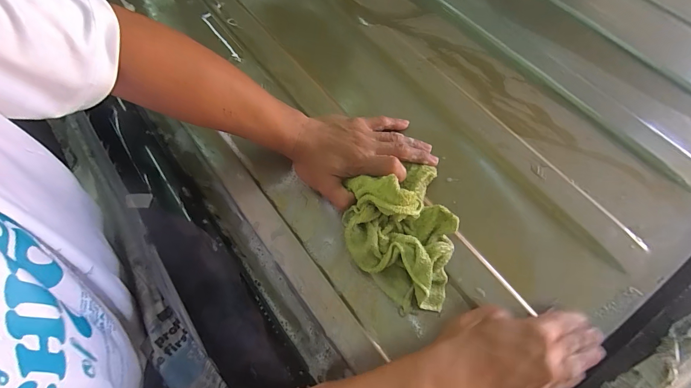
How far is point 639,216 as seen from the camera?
390mm

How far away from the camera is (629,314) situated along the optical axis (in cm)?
34.4

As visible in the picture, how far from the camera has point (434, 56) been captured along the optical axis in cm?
49.6

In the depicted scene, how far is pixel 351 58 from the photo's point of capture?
1.686 ft

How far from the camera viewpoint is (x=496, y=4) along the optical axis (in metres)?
0.599

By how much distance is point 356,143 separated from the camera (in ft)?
1.283

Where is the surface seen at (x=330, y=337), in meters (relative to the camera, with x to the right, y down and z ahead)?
(-0.016, 0.153, 0.346)

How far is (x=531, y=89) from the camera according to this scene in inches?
18.58

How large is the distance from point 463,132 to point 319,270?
0.261 m

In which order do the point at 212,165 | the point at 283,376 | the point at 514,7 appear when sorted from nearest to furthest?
the point at 283,376
the point at 212,165
the point at 514,7

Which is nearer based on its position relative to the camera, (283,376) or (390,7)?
(283,376)

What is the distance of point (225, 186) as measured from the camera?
42.5 cm

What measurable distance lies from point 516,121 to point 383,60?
209mm

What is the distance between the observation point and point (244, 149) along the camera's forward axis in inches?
17.91

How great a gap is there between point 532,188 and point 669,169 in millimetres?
183

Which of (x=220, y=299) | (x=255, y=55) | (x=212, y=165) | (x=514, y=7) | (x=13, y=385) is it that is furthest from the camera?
(x=514, y=7)

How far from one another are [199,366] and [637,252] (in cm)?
51.3

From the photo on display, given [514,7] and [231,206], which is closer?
[231,206]

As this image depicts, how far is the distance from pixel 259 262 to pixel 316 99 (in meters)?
0.236

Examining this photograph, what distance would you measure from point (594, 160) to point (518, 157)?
0.101 meters

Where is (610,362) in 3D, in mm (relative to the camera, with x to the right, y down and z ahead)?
(264, 168, 326)

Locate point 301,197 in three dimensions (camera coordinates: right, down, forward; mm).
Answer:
(-55, 4, 411)
